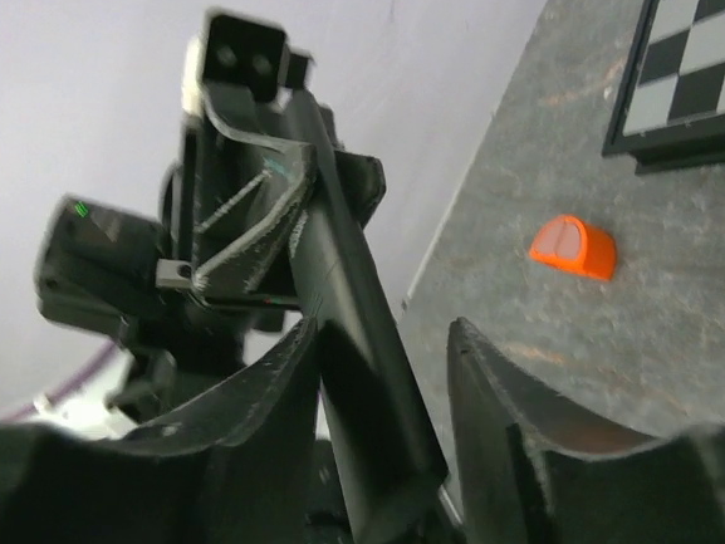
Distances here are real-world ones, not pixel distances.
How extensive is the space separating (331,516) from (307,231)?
338 millimetres

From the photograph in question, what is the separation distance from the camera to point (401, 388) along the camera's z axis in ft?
0.39

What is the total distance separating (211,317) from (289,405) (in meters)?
0.22

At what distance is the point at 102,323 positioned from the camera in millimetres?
314

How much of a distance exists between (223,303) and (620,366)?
0.903ft

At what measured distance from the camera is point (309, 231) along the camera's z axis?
164 mm

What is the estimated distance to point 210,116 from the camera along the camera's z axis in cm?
23.1

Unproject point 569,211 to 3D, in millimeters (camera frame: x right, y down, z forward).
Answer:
(179, -52, 458)

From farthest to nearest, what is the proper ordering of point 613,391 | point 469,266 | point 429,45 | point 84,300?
point 429,45, point 469,266, point 613,391, point 84,300

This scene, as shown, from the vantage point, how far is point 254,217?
0.659 feet

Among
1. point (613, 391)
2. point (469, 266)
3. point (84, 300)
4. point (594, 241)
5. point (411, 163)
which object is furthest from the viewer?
point (411, 163)

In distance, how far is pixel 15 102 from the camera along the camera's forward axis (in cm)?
59.2

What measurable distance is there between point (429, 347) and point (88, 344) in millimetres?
426

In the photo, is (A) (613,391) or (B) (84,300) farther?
(A) (613,391)

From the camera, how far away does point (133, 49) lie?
0.60 meters

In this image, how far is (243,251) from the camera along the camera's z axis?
18.9 centimetres

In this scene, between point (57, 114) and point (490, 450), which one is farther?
point (57, 114)

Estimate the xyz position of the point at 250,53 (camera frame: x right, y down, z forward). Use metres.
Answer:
(-0.056, -0.110, 0.276)

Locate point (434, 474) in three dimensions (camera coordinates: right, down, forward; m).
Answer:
(0.014, 0.040, 0.108)

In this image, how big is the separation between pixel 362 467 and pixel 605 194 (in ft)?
1.24

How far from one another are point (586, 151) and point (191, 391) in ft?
1.22

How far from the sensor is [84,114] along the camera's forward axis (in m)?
0.61

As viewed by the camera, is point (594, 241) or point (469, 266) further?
point (469, 266)
